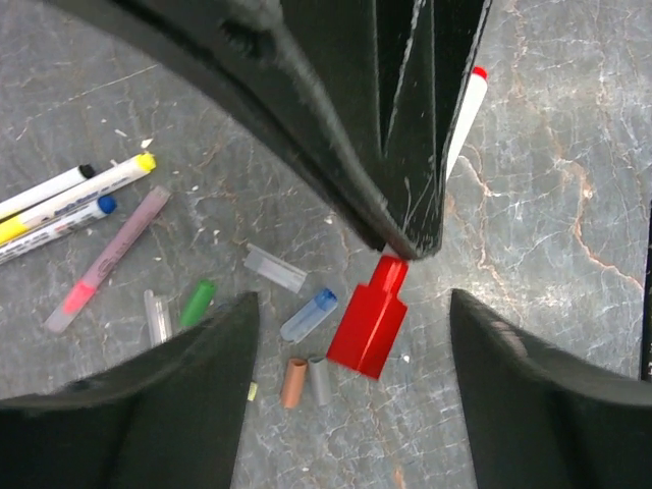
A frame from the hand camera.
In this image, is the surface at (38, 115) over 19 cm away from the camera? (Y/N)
Y.
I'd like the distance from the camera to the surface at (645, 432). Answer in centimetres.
4.5 cm.
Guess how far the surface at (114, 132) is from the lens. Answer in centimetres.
29.3 cm.
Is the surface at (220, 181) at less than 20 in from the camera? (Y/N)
Y.
